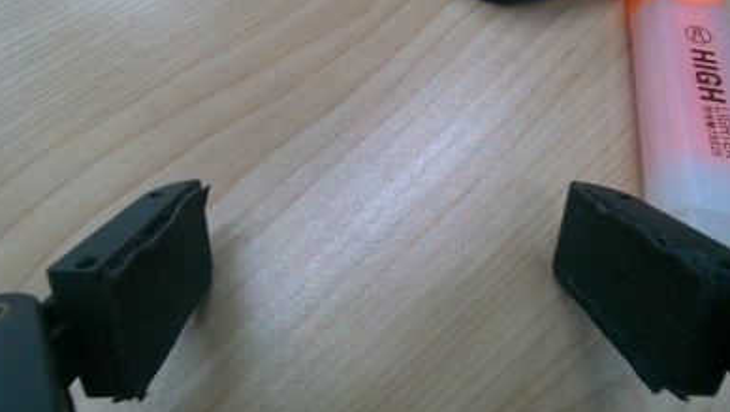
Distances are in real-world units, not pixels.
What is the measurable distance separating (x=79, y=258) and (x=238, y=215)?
4.6 centimetres

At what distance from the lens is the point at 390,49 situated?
13.0cm

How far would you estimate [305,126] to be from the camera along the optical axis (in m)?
0.12

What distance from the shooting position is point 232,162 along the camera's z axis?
0.11 metres

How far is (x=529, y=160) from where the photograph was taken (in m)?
0.12

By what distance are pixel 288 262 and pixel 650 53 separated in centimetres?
11.9

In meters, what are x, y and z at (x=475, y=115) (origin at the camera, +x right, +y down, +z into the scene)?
(0.032, -0.027, 0.121)

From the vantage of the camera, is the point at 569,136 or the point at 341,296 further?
the point at 569,136

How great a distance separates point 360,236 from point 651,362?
64 millimetres

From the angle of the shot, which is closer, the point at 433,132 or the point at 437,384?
the point at 437,384

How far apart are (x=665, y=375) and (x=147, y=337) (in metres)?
0.08

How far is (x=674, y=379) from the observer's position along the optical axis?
6.1cm

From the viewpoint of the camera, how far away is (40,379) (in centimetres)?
4.9

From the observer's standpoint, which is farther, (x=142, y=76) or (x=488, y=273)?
(x=142, y=76)

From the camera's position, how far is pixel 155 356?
71 mm

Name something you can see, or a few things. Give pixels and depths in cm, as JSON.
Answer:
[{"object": "highlighter", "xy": [702, 115], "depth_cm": 10.4}]

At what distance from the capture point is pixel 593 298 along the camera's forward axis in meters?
0.08

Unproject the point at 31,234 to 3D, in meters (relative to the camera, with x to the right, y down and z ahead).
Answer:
(-0.086, 0.007, 0.102)
